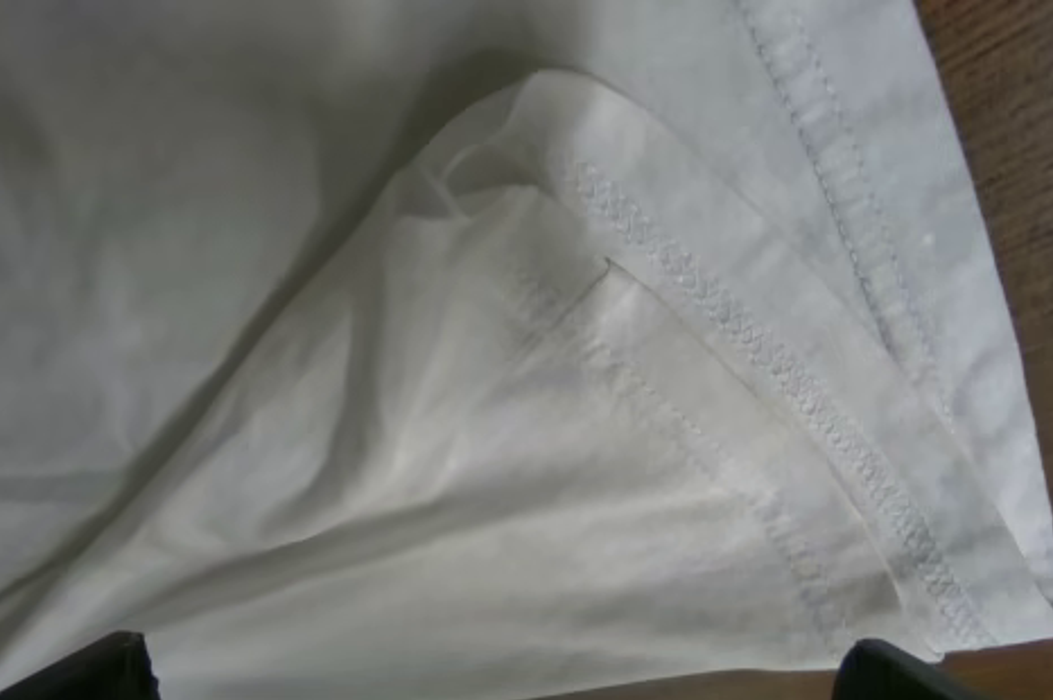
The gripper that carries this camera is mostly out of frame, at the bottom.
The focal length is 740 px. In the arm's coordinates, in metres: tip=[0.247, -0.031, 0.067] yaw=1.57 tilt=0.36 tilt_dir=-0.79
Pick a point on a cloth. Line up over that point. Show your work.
Cloth: at (599, 443)
Spot straight below the gripper: (592, 346)
Gap right in the picture ≈ 0.004 m
Gap up in the picture ≈ -0.026 m
Picture right, in the arm's axes = (cos(yaw), sin(yaw)) = (cos(1.57), sin(1.57)) = (0.001, 1.000)
Picture up, in the arm's axes = (-sin(yaw), cos(yaw)) = (-1.000, 0.001)
Move = gap right × picture right + gap up × picture up = 0.004 × (0.001, 1.000) + (-0.026) × (-1.000, 0.001) = (0.026, 0.004) m
New position = tip + move = (0.247, -0.031) + (0.026, 0.004) = (0.273, -0.027) m
Distance to move = √(0.026² + 0.004²) = 0.026 m
Lined up before the move (within 0.02 m)? 0.026 ≥ 0.02, so no
